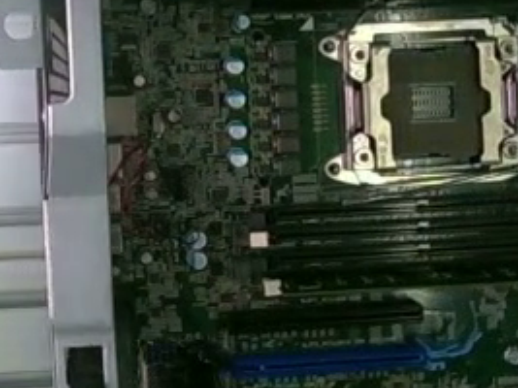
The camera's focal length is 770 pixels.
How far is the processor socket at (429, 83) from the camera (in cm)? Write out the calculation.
Actual size: about 7.3 cm
Opposite edges: (428, 22), (433, 181)
Size in the image = sqrt((433 - 428)^2 + (181 - 22)^2) = 159 px
Distance from the camera = focal length * actual size / size in the image = 770 * 7.3 / 159 = 35.4 cm
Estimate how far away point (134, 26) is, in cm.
34.6
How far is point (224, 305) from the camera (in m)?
0.35
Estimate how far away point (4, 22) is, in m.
0.21
